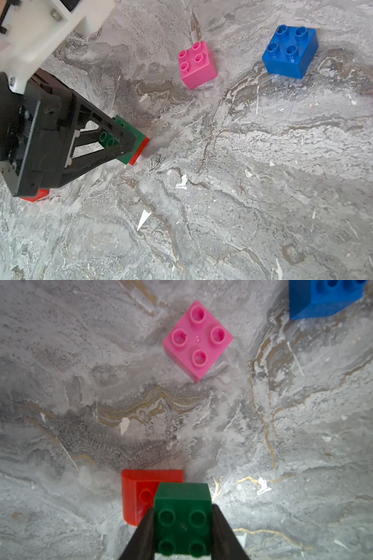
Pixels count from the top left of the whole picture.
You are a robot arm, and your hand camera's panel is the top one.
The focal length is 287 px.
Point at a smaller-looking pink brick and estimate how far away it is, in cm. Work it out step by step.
Pixel: (197, 64)
Edge pixels: (188, 48), (205, 83)
Apparent size = √((205 - 188)² + (83 - 48)²) = 39 px
True size ≈ 3.8 cm
Depth = focal length × true size / apparent size = 287 × 3.8 / 39 = 28.0 cm
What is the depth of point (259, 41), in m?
0.277
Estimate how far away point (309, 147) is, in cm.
21.5
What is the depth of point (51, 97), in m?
0.180
